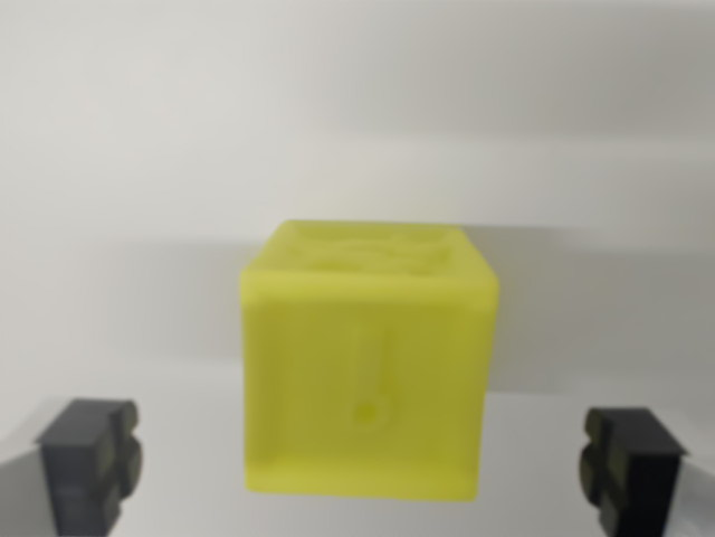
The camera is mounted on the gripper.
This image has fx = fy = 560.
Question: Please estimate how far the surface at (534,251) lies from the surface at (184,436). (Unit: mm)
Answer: 124 millimeters

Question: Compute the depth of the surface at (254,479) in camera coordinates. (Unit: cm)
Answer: 12.8 centimeters

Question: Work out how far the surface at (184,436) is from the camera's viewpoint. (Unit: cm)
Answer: 18.3 centimeters

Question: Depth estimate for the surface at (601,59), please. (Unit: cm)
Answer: 15.0 centimeters

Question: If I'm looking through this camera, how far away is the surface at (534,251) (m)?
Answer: 0.164 meters

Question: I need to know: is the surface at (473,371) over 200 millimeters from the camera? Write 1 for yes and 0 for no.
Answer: 0

